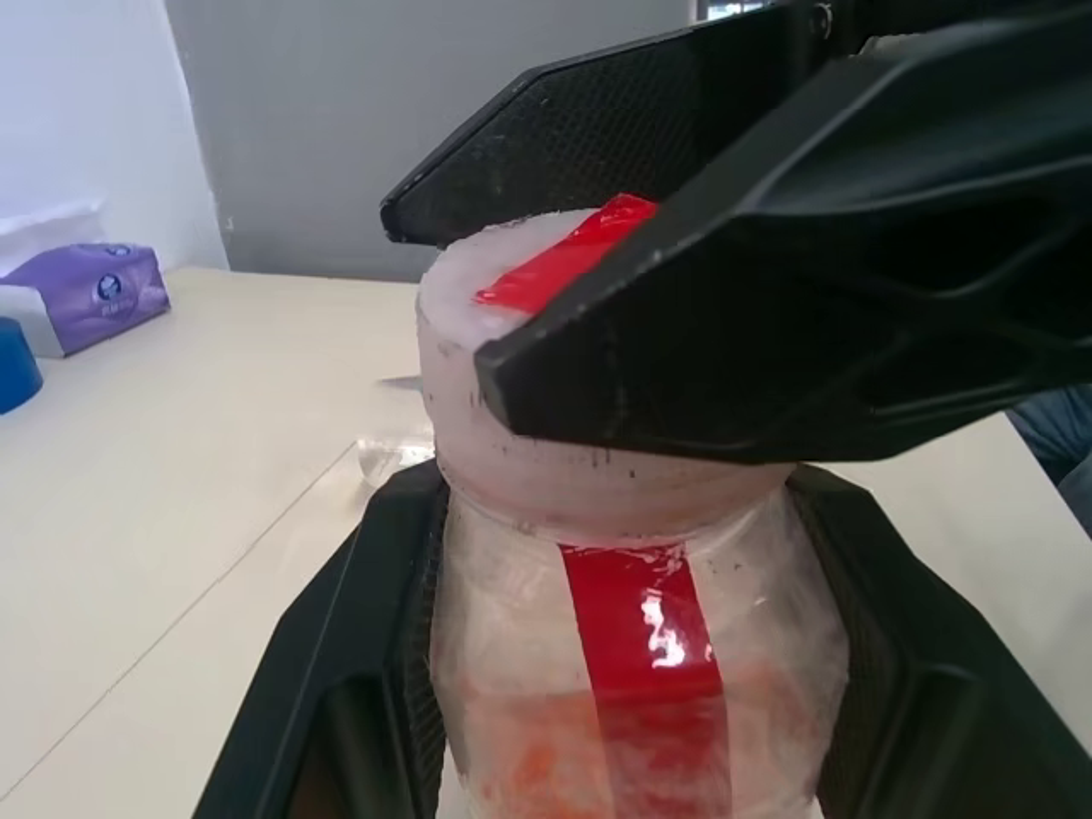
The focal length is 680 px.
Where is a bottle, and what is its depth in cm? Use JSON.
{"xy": [642, 647], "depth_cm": 6.2}
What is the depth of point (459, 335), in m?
0.061
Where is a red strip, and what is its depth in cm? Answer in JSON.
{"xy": [657, 686], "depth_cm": 6.0}
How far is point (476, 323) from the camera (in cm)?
6.1
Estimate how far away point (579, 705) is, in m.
0.062
